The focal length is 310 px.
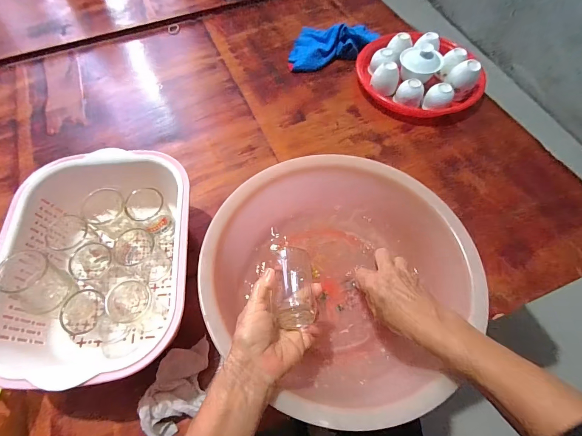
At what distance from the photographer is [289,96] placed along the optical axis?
0.68 metres

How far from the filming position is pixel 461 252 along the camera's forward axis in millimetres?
392

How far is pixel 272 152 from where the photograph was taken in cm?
59.3

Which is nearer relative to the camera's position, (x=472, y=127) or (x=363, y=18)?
(x=472, y=127)

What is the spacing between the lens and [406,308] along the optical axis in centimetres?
33.1

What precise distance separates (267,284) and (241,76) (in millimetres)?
546

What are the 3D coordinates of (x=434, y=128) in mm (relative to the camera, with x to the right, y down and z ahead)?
(270, -168, 625)

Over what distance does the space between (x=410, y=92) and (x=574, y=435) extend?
1.899 ft

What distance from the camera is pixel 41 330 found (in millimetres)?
378

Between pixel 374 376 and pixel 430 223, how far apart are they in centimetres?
21.1

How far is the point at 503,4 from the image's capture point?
1.52 metres

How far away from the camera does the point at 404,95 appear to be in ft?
2.14

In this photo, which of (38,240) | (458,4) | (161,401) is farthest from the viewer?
(458,4)

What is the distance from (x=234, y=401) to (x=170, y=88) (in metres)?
0.65

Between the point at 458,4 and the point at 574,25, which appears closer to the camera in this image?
the point at 574,25

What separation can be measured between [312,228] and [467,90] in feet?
1.41

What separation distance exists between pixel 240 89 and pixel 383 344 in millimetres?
572

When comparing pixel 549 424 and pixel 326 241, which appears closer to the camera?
pixel 549 424

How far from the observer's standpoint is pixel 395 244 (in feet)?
1.59

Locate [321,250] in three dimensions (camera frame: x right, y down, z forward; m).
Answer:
(0.047, 0.053, 0.494)

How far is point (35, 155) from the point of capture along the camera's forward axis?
0.57 metres

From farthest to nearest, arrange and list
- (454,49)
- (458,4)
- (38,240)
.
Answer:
(458,4) → (454,49) → (38,240)

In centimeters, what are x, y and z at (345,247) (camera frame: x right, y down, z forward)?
(8.3, 4.8, 49.2)
